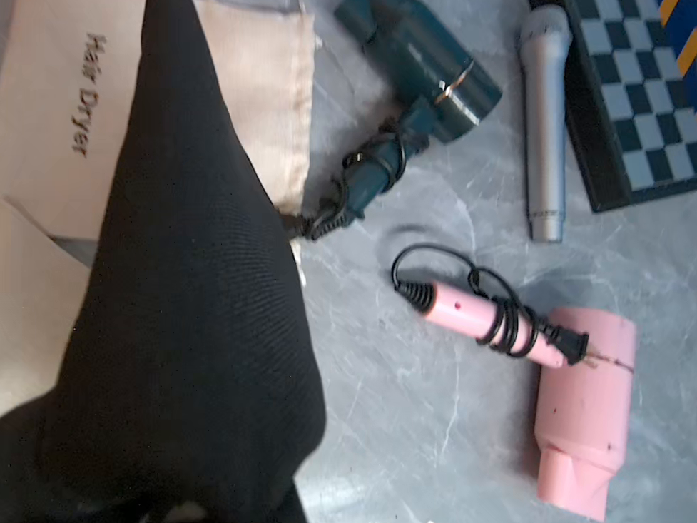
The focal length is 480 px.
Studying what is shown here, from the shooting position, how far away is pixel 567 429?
454mm

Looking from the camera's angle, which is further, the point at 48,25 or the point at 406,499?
the point at 406,499

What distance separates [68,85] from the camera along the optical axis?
1.042 ft

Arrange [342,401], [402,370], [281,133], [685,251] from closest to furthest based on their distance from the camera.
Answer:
[281,133] → [342,401] → [402,370] → [685,251]

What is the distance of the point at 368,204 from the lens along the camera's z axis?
1.309 ft

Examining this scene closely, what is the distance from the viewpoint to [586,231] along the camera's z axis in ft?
1.879

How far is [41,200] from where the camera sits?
0.303m

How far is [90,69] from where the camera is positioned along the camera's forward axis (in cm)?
32.6

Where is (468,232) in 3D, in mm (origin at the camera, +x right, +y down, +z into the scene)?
(110, -28, 493)

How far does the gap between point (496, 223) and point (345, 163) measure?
180 mm

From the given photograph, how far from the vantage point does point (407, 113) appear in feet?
1.396

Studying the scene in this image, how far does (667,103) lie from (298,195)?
0.469m

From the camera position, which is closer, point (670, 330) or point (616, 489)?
point (616, 489)

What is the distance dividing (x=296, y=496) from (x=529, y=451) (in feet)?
1.501

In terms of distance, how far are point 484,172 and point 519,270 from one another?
9.7 cm

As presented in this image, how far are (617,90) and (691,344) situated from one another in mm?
279

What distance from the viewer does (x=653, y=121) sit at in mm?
590

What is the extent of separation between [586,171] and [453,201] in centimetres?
18.5

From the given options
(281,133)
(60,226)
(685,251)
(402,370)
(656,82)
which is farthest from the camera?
(685,251)

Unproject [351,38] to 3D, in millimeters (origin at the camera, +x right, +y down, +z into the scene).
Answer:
(1, -202, 455)

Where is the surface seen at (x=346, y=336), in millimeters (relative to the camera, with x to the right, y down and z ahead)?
(-6, 57, 414)

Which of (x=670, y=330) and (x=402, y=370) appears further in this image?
(x=670, y=330)

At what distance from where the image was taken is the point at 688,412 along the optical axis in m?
0.609
